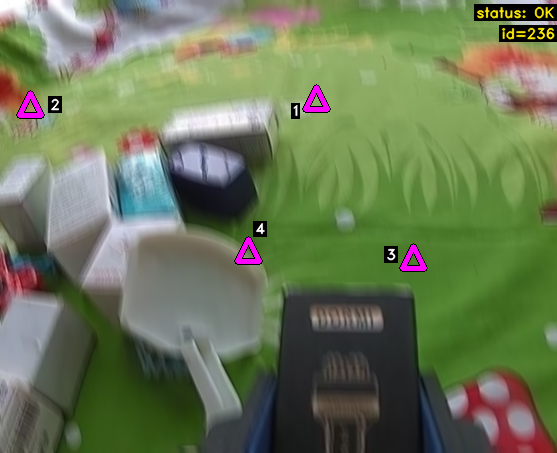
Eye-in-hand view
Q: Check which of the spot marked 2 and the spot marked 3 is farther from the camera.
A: spot marked 2
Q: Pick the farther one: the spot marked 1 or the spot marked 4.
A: spot marked 1
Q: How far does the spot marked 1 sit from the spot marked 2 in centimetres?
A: 36.5
